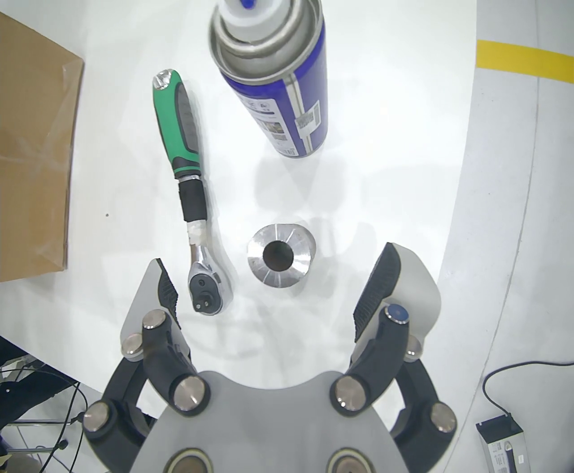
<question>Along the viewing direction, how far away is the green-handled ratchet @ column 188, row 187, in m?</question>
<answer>0.173 meters</answer>
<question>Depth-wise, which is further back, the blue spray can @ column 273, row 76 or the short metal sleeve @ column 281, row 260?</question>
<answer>The short metal sleeve</answer>
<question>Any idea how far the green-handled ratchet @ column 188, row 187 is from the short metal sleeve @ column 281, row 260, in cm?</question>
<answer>10.3 centimeters</answer>
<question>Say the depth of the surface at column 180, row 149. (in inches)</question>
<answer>6.5 inches</answer>
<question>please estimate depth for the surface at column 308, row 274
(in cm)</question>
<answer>17.5 centimeters</answer>
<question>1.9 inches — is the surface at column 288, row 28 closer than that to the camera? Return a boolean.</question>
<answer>False</answer>
